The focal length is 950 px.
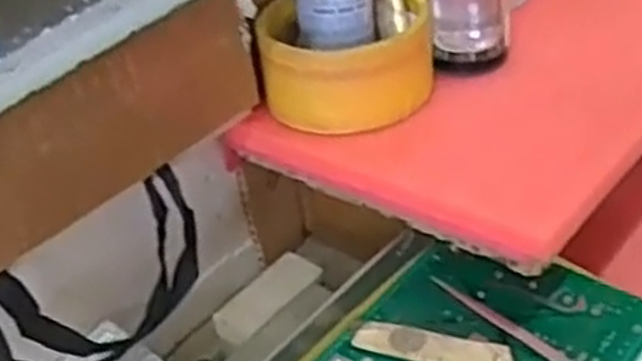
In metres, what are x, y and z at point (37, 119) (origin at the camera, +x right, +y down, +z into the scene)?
(-0.157, -0.034, 0.533)

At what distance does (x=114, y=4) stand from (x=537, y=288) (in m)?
0.306

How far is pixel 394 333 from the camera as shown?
58.0 cm

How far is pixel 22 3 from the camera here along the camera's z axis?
1.626 ft

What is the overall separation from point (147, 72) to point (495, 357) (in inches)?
10.41

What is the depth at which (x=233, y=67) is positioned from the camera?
0.626 metres

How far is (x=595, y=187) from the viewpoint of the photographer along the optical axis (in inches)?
23.08

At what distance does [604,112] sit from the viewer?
2.095 feet

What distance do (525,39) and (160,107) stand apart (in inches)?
11.68

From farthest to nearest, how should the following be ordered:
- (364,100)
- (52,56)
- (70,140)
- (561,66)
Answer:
(561,66), (364,100), (70,140), (52,56)

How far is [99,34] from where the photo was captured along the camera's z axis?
0.490 metres

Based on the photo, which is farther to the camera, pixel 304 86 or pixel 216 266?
pixel 216 266

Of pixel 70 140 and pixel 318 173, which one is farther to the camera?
pixel 318 173

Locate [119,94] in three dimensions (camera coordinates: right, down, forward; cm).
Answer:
(-11.9, -5.0, 56.4)

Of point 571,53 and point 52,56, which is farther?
point 571,53

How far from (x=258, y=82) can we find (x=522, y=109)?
18.5 cm

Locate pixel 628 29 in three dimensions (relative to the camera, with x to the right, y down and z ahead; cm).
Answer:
(23.2, -11.4, 71.0)

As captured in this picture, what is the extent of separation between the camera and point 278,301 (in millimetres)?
698

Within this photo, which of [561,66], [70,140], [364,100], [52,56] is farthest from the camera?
[561,66]

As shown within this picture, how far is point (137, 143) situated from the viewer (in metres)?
0.590

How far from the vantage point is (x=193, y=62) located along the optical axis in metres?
0.596

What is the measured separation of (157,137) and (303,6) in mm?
152

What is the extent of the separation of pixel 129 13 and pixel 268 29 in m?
0.193
